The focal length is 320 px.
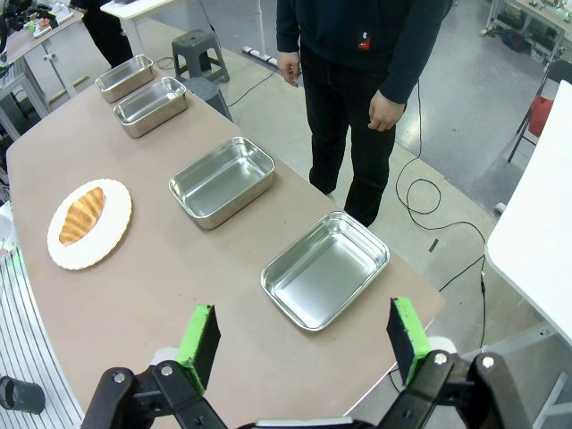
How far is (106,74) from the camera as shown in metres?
0.85

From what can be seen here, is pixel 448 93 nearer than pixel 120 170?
No

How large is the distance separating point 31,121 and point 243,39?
212.4 cm

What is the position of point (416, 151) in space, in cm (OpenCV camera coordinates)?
(79.7, -42.4, 184.0)

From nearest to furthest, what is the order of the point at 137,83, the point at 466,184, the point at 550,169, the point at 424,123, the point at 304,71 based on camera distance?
the point at 550,169, the point at 137,83, the point at 304,71, the point at 466,184, the point at 424,123

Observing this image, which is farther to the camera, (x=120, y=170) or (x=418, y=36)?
(x=120, y=170)

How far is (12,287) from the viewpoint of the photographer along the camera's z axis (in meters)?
0.67

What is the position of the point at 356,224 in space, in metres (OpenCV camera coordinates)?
(0.113, 0.006, 0.519)

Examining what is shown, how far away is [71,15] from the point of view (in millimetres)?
1662

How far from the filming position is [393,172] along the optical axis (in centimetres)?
175.7

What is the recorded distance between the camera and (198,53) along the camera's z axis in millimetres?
2068

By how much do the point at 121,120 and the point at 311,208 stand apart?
0.53m

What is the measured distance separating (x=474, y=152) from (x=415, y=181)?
0.56 m

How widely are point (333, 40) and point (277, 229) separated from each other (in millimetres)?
504

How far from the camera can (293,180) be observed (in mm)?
636

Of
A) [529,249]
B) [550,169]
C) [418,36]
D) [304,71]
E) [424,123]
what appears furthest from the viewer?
[424,123]

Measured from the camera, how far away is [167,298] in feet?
1.70

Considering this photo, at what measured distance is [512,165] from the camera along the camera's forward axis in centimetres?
175.7

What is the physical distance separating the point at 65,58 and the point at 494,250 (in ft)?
14.53

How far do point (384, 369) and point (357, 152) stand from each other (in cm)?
83.6

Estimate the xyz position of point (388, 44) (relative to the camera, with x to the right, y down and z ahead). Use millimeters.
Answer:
(243, -421, 666)

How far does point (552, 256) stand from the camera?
525mm

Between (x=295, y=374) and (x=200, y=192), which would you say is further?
(x=200, y=192)
